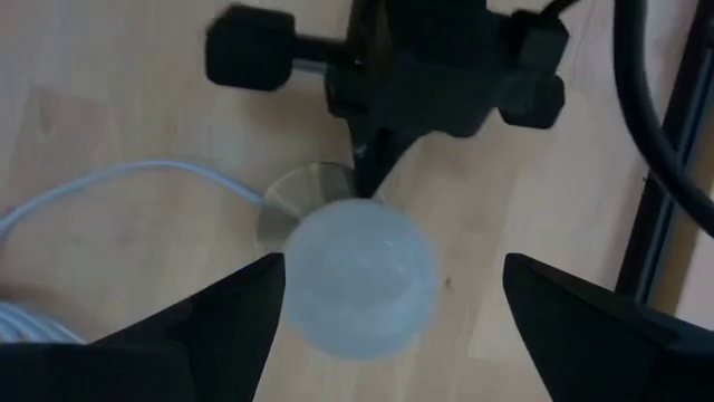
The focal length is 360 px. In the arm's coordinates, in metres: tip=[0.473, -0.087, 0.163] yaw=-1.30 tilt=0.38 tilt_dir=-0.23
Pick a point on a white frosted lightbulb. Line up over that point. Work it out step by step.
White frosted lightbulb: at (357, 278)
Going straight down, the gripper lands at: (377, 252)
Offset right in the image ≈ -0.008 m
Offset up in the image ≈ -0.009 m
Image right, in the arm's axes = (cos(yaw), sin(yaw)) = (cos(-1.30), sin(-1.30)) = (0.267, -0.964)
Image up, in the arm's axes = (-sin(yaw), cos(yaw)) = (0.964, 0.267)
Move = offset right · image right + offset up · image up = -0.008 · (0.267, -0.964) + (-0.009) · (0.964, 0.267) = (-0.011, 0.005) m
Goal = tip + move = (0.473, -0.087) + (-0.011, 0.005) = (0.462, -0.082) m
Length of the move = √((-0.011)² + 0.005²) = 0.012 m
Lined up before moving (within 0.02 m)? 0.012 < 0.02, so yes
